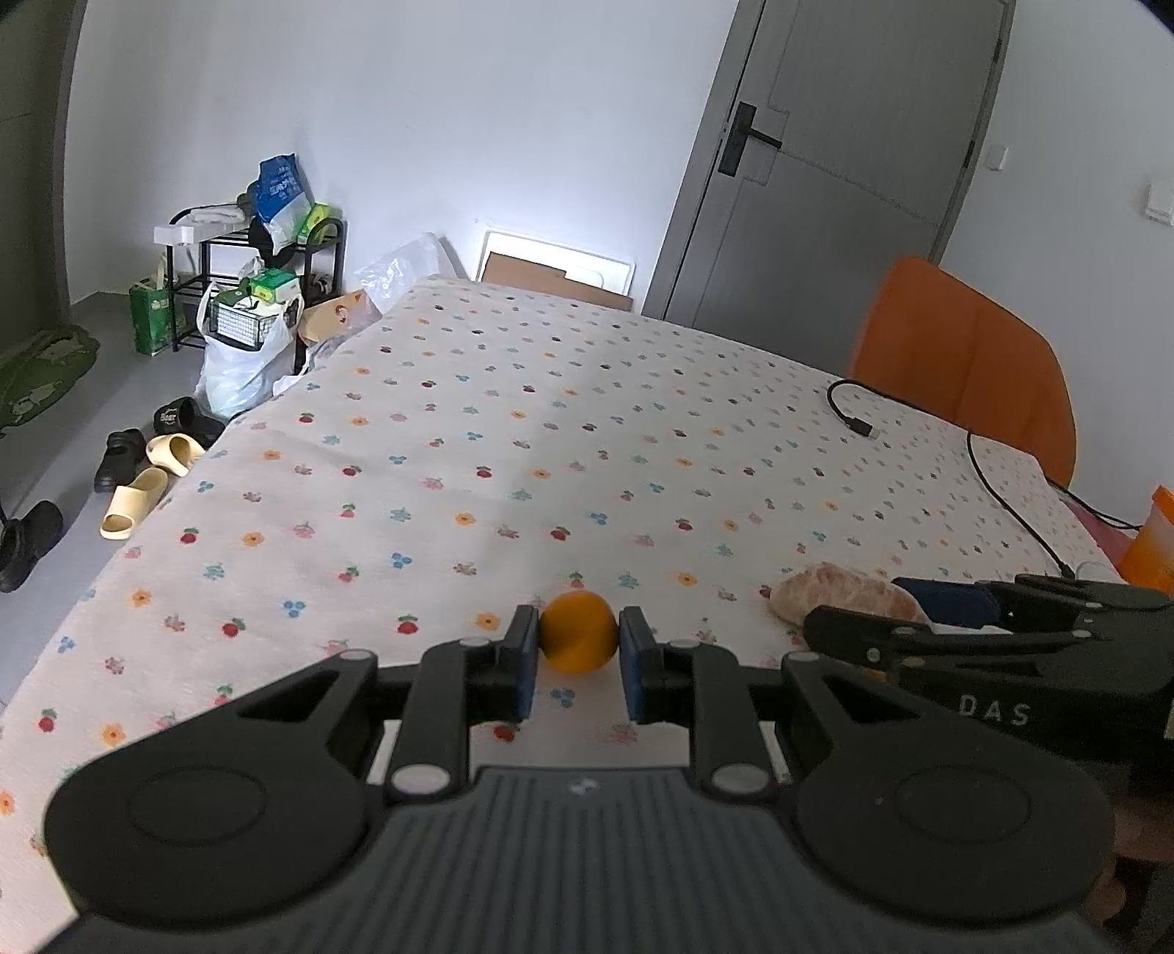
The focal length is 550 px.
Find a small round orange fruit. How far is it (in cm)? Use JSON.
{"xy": [577, 630], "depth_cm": 14.9}
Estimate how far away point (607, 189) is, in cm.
144.8
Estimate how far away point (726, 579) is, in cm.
21.9
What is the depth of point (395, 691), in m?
0.091
